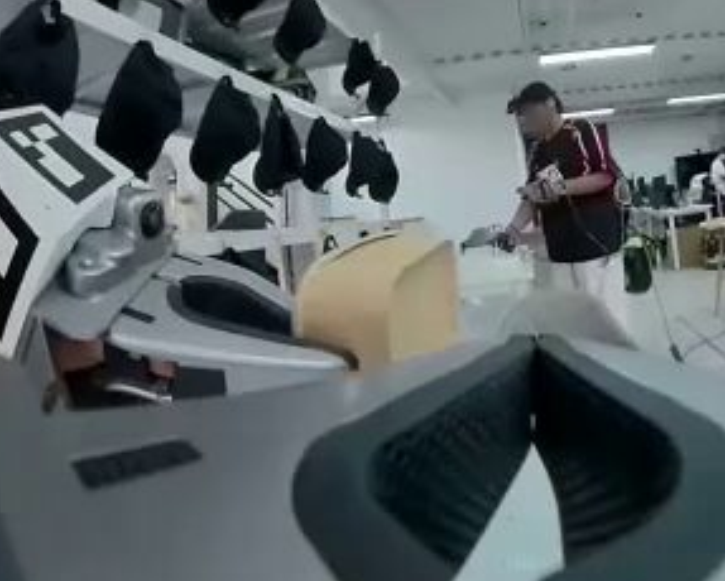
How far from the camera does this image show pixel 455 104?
4467 millimetres

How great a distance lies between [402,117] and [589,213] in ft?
13.008

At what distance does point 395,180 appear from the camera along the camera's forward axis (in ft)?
5.845

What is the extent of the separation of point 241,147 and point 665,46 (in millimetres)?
4510

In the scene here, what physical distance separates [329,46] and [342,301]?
5.745ft

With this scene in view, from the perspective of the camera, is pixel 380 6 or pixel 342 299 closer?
pixel 342 299

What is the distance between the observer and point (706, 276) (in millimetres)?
2987

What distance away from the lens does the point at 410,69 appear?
355.5 cm

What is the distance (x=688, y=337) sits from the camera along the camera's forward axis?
2007 millimetres

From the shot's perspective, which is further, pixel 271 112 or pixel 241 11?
pixel 271 112

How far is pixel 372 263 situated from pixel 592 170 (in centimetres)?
154.0

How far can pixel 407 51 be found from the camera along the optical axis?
3.425 m

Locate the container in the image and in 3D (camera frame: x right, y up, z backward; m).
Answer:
[380,299], at (0.009, -0.005, -0.211)

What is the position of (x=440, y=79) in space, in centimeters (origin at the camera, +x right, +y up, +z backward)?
(79.3, 247.2, -407.4)

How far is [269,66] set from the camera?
1.475 metres

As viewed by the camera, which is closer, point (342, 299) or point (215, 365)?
point (215, 365)

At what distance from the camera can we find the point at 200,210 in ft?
13.048

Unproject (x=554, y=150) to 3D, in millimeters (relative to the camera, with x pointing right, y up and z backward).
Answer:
(815, 589, -1449)
